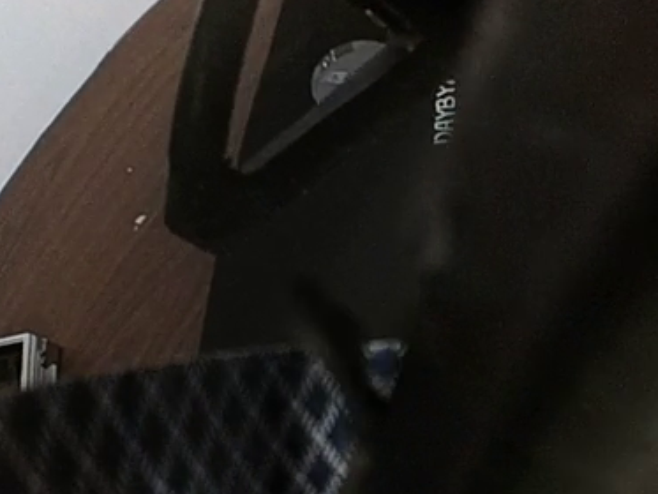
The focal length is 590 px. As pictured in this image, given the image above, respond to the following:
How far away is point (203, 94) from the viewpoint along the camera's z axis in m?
0.105

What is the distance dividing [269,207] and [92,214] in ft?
1.139

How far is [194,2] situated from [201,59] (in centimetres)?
43.0

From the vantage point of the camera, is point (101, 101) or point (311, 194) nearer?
point (311, 194)

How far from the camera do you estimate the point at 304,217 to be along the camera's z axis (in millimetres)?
347

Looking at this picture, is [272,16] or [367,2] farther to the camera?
[272,16]

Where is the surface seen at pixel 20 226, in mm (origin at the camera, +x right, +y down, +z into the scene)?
(-257, -22, 452)

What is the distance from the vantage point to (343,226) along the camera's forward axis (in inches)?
13.20

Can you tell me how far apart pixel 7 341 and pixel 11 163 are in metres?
0.196

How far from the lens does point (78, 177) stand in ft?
1.458

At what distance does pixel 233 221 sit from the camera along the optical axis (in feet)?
0.380

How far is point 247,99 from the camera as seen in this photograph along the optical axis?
40.3 centimetres

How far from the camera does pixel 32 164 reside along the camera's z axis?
47.7 centimetres

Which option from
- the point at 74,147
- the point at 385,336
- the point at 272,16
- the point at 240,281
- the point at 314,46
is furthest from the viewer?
the point at 74,147

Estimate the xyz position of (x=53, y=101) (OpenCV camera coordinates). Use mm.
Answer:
(-248, -133, 489)

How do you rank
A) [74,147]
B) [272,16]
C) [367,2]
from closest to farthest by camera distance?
[367,2] < [272,16] < [74,147]

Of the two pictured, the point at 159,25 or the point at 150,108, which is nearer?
the point at 150,108

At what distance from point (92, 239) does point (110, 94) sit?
13.5 centimetres

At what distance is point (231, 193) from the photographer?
11.4 centimetres

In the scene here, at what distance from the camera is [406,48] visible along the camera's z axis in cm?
11.5

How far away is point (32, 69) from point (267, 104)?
9.22 inches

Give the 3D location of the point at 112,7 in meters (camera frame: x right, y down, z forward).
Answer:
(-0.198, -0.213, 0.484)

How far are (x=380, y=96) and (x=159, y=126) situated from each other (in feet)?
1.147
